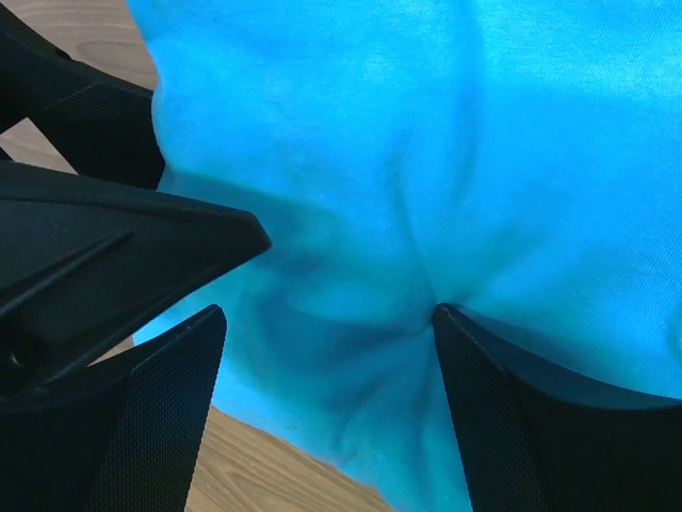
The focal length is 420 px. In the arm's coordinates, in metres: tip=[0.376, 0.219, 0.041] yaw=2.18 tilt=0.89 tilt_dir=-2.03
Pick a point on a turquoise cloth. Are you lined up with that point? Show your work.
Turquoise cloth: pixel (476, 155)
Where the gripper would land, going straight down: (330, 312)
Gap right in the picture ≈ 0.050 m
Gap up in the picture ≈ 0.053 m
Picture right, in the arm's axes = (cos(yaw), sin(yaw)) = (cos(2.18), sin(2.18)) = (-0.572, 0.820)
Picture up, in the arm's axes = (-sin(yaw), cos(yaw)) = (-0.820, -0.572)
Move = gap right · picture right + gap up · picture up = 0.050 · (-0.572, 0.820) + 0.053 · (-0.820, -0.572) = (-0.072, 0.011) m
New position = tip + move = (0.376, 0.219) + (-0.072, 0.011) = (0.304, 0.230) m
Length of the move = √((-0.072)² + 0.011²) = 0.073 m
Lined up (within 0.02 m)? 0.073 ≥ 0.02, so no
